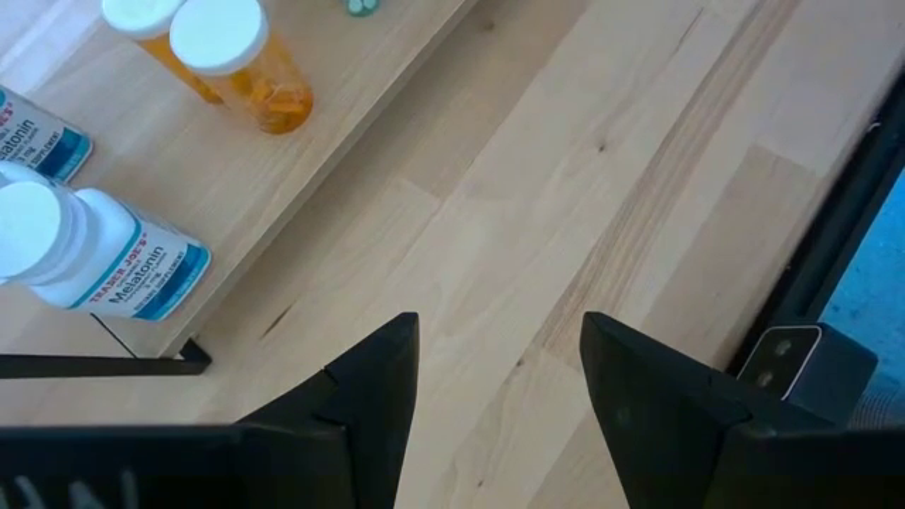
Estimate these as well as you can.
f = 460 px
1. How much should the claw move across and up or down to aim at the white cap at 221,28?
It needs 119 millimeters left and 83 millimeters up.
2. What side-to-side motion aligns the claw with the bottle at 102,260?
Best guess: 160 millimeters left.
3. What advance is still needed to bring the fingertips level with the bottle at 102,260?
83 millimeters ahead.
